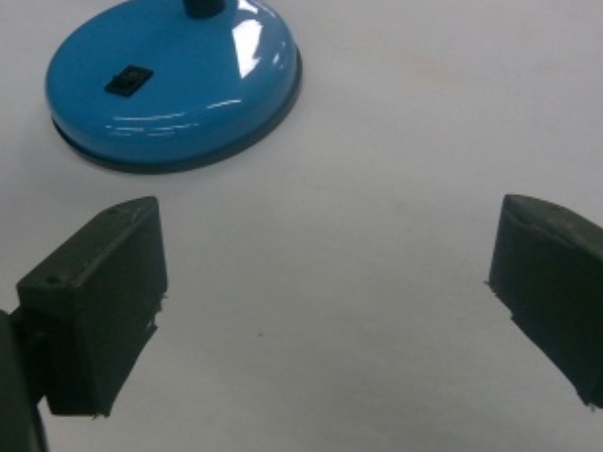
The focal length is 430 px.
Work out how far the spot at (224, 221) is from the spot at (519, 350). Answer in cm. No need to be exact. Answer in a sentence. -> The segment joining the spot at (224, 221) and the spot at (519, 350) has a length of 13 cm.
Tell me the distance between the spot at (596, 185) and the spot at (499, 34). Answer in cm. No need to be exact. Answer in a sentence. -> The 3D distance between the spot at (596, 185) and the spot at (499, 34) comes to 12 cm.
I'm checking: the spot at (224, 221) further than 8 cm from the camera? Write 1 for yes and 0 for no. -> 1
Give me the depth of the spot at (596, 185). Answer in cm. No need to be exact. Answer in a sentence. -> The spot at (596, 185) sits 20 cm from the camera.
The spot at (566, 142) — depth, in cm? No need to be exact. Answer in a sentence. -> From the lens, the spot at (566, 142) is about 21 cm away.
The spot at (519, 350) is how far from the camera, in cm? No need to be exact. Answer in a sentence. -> Along the camera's viewing axis, the spot at (519, 350) is 15 cm out.
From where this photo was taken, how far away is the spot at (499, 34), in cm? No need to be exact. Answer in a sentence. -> The spot at (499, 34) sits 26 cm from the camera.
